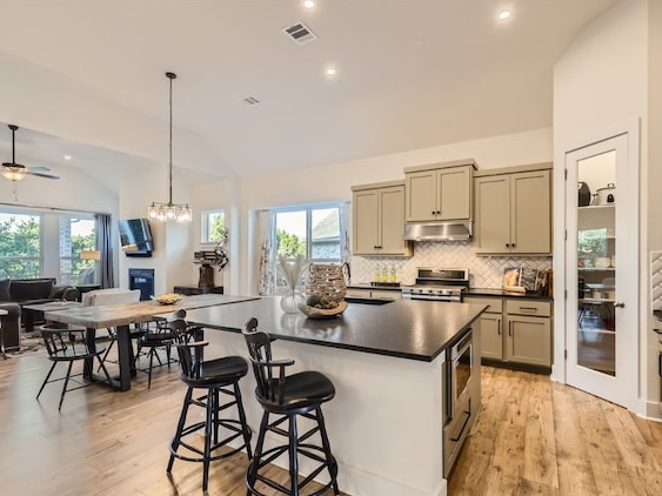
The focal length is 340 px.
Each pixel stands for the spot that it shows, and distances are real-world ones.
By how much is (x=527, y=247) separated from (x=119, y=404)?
4.68 m

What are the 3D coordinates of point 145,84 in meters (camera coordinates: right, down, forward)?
(-2.30, -2.04, 4.34)

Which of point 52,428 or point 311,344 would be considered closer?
point 311,344

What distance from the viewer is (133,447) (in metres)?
2.49

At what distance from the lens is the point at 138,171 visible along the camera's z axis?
8.22m

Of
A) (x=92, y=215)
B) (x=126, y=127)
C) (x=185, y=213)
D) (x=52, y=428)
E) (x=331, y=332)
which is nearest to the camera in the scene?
(x=331, y=332)

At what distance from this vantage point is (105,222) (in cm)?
923

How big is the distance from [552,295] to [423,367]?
2964 millimetres

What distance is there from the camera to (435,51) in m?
3.52

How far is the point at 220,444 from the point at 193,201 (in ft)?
22.3

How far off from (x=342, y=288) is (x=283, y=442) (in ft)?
3.52

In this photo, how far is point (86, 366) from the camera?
12.9 feet

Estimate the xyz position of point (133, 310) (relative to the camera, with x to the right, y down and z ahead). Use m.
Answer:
(-2.11, 0.67, 3.76)

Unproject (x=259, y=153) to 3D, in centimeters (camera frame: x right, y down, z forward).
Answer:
(-131, -174, 637)

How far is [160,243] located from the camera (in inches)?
306

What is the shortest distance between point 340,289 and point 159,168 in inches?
274

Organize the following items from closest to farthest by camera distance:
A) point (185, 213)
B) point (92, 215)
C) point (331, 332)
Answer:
1. point (331, 332)
2. point (185, 213)
3. point (92, 215)

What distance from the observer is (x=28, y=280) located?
23.7 ft

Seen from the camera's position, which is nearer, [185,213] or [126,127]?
[185,213]

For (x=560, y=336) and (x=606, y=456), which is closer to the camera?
(x=606, y=456)

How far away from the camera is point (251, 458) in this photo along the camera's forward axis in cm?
227

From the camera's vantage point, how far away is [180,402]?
3.25m

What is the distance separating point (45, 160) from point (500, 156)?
951 cm
